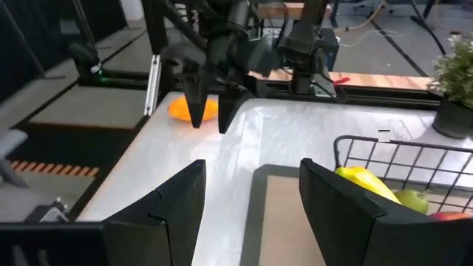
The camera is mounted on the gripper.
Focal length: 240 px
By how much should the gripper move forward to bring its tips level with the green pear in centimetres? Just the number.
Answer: 13.8
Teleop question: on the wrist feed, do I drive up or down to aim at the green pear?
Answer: down
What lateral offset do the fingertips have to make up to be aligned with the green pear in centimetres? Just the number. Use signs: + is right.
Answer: +19.8
